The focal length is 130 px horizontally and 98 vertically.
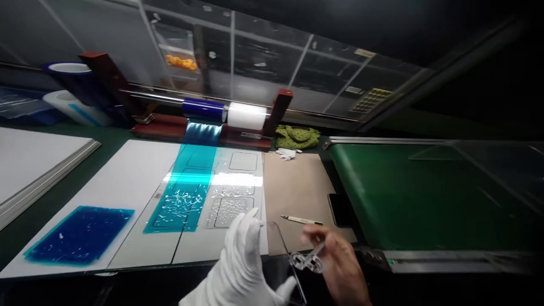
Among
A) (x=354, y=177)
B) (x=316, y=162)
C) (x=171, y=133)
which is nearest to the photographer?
(x=354, y=177)

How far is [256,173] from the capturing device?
0.564m

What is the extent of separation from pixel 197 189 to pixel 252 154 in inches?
11.35

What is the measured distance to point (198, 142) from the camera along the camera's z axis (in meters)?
0.514

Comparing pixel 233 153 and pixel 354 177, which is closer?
pixel 354 177

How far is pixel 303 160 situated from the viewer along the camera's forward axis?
0.658m

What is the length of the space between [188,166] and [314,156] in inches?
23.08

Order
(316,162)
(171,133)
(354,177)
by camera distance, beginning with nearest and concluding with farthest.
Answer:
(354,177), (171,133), (316,162)

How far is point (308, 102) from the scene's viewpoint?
0.629m

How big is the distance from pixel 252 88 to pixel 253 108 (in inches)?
8.11

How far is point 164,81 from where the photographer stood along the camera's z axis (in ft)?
1.629

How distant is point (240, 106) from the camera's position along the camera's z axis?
468mm

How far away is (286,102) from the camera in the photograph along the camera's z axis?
44.4 cm

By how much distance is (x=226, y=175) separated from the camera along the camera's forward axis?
0.525 metres

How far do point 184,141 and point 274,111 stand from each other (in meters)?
0.386

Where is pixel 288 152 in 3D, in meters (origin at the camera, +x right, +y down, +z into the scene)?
(0.092, -0.004, 0.644)

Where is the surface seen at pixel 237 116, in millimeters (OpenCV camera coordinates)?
(-116, -173, 477)

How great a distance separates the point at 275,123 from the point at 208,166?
1.135ft

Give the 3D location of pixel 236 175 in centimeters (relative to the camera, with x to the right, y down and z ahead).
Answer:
(-13.6, 12.1, 53.6)

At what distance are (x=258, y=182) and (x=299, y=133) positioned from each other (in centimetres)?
41.2

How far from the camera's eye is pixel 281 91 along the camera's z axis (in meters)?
0.427

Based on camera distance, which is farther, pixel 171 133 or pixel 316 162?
pixel 316 162
